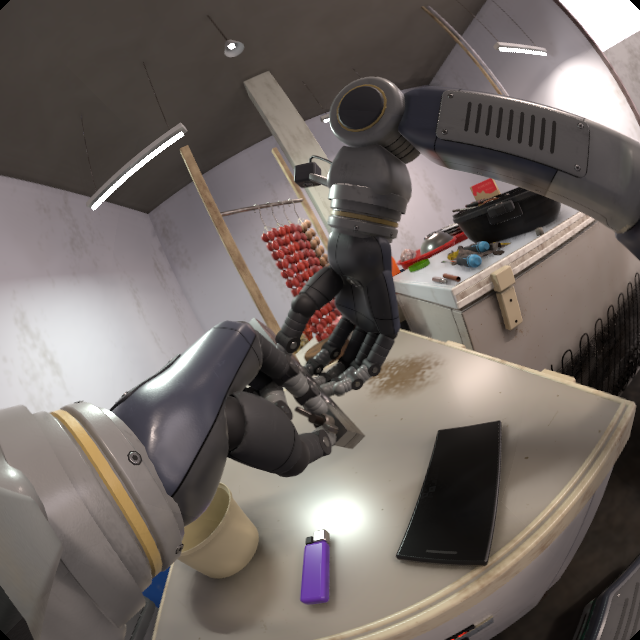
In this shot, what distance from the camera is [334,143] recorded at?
252.4 cm

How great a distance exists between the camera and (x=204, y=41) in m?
0.873

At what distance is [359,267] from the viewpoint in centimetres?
20.2

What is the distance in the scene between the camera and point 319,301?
0.230 metres

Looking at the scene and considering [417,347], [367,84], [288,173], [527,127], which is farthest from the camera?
[288,173]

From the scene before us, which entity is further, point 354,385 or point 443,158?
point 354,385

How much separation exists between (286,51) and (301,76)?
16.03 inches

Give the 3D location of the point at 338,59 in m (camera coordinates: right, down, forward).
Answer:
(0.161, -2.260, 1.542)

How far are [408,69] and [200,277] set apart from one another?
335.7 centimetres

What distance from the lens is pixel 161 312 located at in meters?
2.207

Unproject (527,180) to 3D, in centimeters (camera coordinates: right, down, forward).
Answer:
(13.5, -9.1, 12.1)

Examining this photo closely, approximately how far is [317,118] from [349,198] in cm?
317.1

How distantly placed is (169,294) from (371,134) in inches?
110.98

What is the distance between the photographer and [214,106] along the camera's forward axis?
5.151 ft

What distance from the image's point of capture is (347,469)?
28.5 cm

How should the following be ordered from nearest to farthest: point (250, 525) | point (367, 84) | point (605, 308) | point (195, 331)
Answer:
1. point (367, 84)
2. point (250, 525)
3. point (605, 308)
4. point (195, 331)

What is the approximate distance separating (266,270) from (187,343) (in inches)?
43.83

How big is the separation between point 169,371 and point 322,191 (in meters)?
1.762

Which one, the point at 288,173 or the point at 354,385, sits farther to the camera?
the point at 288,173

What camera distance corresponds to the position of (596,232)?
49.5 cm

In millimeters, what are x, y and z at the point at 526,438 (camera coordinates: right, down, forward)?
(195, 112, 183)

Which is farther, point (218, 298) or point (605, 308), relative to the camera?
point (218, 298)

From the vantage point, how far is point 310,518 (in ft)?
0.758
